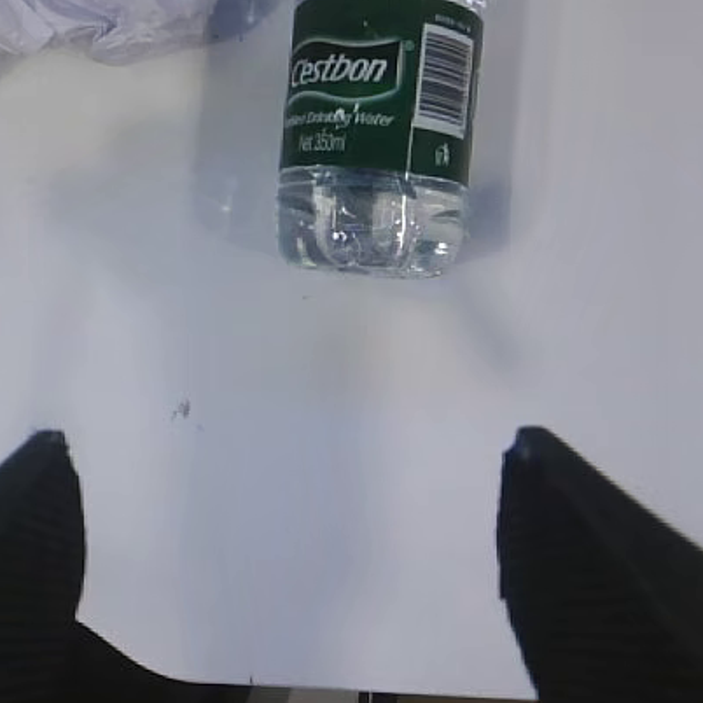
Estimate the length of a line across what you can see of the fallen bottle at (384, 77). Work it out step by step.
Actual size: about 5.9 cm
Opposite edges: (289, 68), (477, 87)
Size in the image = sqrt((477 - 289)^2 + (87 - 68)^2) = 189 px
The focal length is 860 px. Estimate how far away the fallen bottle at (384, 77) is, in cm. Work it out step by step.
Depth = focal length * actual size / size in the image = 860 * 5.9 / 189 = 26.8 cm
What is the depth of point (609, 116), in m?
0.303
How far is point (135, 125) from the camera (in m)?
0.326
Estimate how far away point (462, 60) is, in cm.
26.4
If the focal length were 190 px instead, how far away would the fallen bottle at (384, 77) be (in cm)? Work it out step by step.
Depth = focal length * actual size / size in the image = 190 * 5.9 / 189 = 5.9 cm
